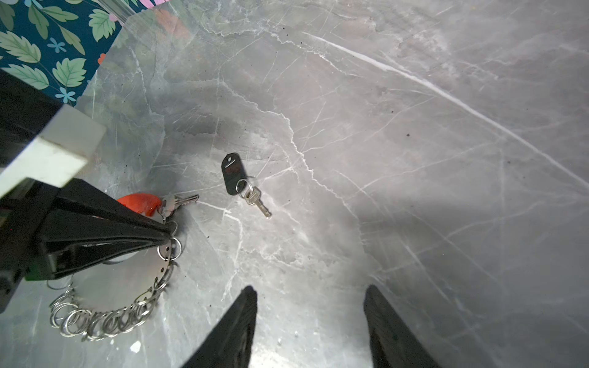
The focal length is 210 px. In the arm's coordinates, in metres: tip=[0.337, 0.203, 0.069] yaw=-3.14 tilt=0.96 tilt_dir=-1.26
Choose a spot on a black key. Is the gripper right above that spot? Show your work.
Black key: pixel (232, 166)
Spot straight below the gripper: (338, 289)
Error right in the picture ~ -0.104 m
Error up in the picture ~ 0.105 m
Picture right, in the arm's axes = (cos(yaw), sin(yaw)) = (cos(-3.14), sin(-3.14)) = (-1.000, -0.002)
Picture up, in the arm's axes = (-sin(yaw), cos(yaw)) = (0.002, -1.000)
Move = error right * picture right + error up * picture up = -0.104 * (-1.000, -0.002) + 0.105 * (0.002, -1.000) = (0.104, -0.105) m
Goal = tip + move = (0.337, 0.203) + (0.104, -0.105) = (0.441, 0.098) m
Distance to move = sqrt(0.104**2 + (-0.105)**2) = 0.148 m
Lined up (within 0.02 m)? 0.148 >= 0.02, so no
